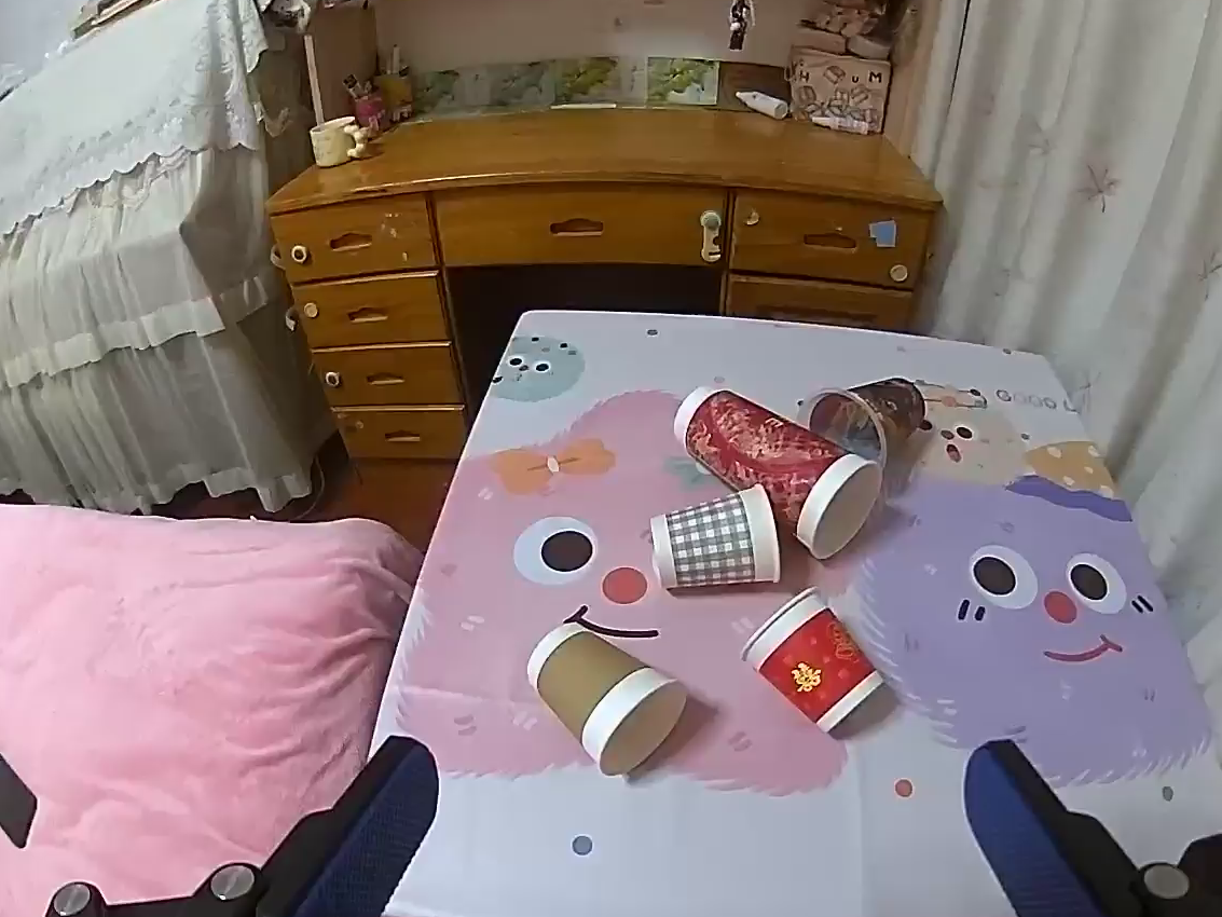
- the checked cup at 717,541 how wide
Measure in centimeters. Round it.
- Around 7 cm.
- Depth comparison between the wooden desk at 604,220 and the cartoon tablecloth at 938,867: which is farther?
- The wooden desk.
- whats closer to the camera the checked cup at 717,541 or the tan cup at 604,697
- The tan cup.
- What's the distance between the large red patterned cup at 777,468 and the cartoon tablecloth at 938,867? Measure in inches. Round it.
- Around 14 in.
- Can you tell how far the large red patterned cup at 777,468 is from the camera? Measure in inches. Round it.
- Around 23 in.
